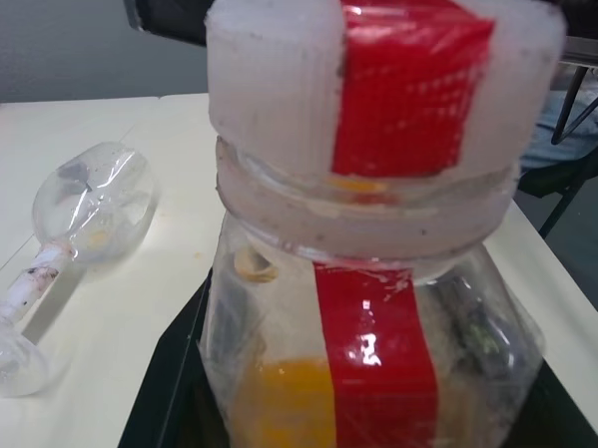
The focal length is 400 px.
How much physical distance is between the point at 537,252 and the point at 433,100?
0.888 ft

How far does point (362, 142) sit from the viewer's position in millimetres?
75

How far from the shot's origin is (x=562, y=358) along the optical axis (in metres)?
0.23

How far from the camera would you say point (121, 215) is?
12.26 inches

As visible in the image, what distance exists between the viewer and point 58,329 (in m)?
0.25

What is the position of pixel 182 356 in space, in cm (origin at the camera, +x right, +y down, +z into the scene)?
(-1.9, 2.2, 6.4)

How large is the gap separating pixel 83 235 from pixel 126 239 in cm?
3.2

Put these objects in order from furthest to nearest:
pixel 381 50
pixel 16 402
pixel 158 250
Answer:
1. pixel 158 250
2. pixel 16 402
3. pixel 381 50

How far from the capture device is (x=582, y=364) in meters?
0.22

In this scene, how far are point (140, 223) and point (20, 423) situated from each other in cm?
16.1

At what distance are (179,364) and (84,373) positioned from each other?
0.662 feet

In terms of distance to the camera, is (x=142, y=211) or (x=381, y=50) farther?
(x=142, y=211)

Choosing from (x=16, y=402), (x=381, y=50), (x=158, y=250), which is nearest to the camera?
(x=381, y=50)

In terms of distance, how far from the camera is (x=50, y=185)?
0.30m

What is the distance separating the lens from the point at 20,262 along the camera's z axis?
1.020 feet

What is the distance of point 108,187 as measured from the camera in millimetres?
310

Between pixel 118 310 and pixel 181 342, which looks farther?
pixel 118 310

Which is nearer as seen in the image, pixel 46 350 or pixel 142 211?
pixel 46 350

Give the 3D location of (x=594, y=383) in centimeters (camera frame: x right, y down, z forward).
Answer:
(15.8, 8.6, 21.4)

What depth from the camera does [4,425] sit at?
0.20 m

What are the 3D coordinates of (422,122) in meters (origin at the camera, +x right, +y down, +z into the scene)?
(0.021, -0.018, 0.069)

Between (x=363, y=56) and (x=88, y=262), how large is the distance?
292mm

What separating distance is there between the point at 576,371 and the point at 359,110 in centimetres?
23.0
